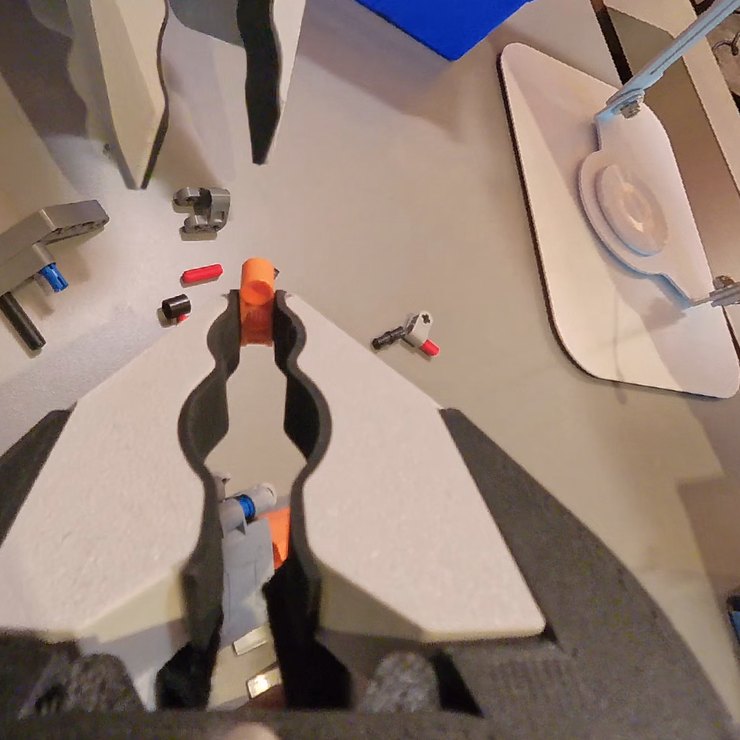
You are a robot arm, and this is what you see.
Does the point at column 659, row 197 sit beyond the 10 inches mark from the camera?
A. Yes
B. No
Answer:
A
How far off is the black axle at pixel column 22, row 323 from whoever took this picture?
A. 2.5 inches
B. 6.5 inches
C. 4.0 inches
D. 1.5 inches
Answer:
B
What's the z-distance of the connector at pixel column 201, row 209 from the camera?
A. 8.7 inches
B. 4.7 inches
Answer:
A
Estimate the extra distance from the camera to the orange cylinder at pixel column 254, row 297 compared with the point at column 430, row 534.
A. 1.0 inches
B. 2.2 inches
Answer:
B
Relative to the point at column 491, row 534, how far back does the white board at pixel column 577, row 288 sit?
A. 10.8 inches
B. 7.7 inches
Answer:
A
Check: the point at column 288, row 253 nearer than 5.9 inches to camera?
A. Yes
B. No
Answer:
B
Compare the depth of the point at column 393, row 470 and the point at column 670, row 552; which is closer to the camera?
A. the point at column 670, row 552
B. the point at column 393, row 470
Answer:
B
